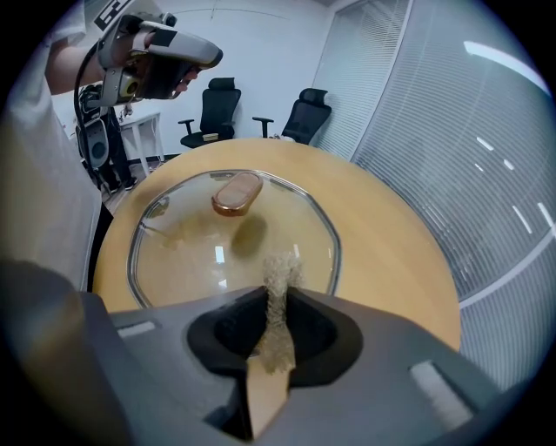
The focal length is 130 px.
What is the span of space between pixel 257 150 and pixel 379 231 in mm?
437

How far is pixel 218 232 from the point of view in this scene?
17.5cm

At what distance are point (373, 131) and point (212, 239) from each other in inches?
42.30

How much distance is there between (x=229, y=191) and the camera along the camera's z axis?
129mm

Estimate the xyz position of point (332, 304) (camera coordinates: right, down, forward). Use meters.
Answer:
(0.033, 0.049, 0.068)

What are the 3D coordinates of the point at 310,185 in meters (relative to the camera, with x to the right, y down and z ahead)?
(0.082, -0.097, 0.323)

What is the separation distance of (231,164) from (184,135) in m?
2.06

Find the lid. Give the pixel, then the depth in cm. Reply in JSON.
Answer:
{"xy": [192, 253], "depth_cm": 14.6}

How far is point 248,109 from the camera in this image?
55.92 inches

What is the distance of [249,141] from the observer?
468 mm

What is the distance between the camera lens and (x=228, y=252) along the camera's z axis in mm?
160

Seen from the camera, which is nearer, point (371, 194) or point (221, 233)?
point (221, 233)

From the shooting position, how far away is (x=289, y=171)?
1.145ft

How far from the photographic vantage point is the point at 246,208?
12.7cm

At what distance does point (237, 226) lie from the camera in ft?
0.62

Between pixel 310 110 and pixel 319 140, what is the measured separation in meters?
0.34

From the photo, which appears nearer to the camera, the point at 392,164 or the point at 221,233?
the point at 221,233

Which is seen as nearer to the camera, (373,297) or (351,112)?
(373,297)
